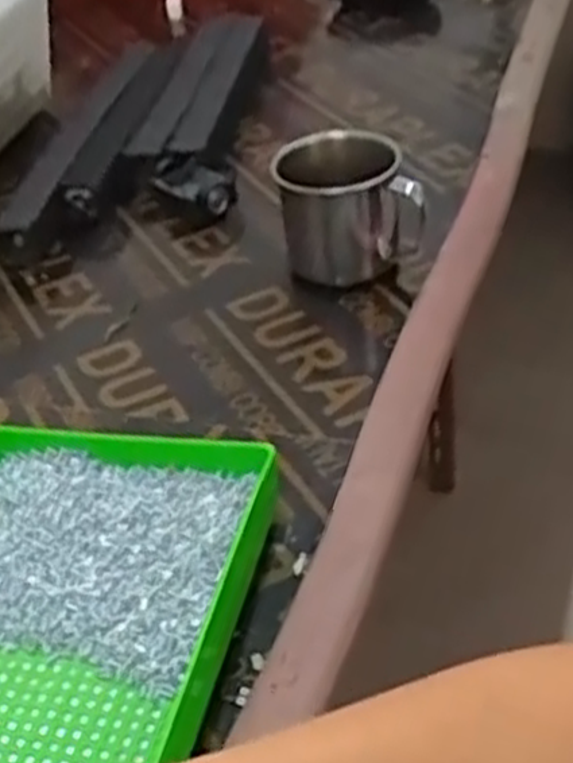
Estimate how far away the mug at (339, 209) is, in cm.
62.4
